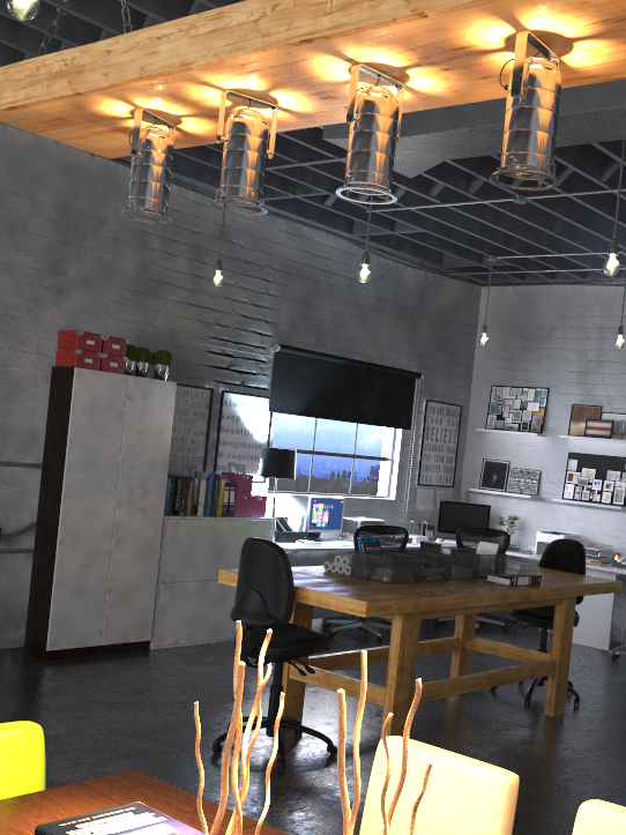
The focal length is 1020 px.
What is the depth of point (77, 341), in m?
7.196
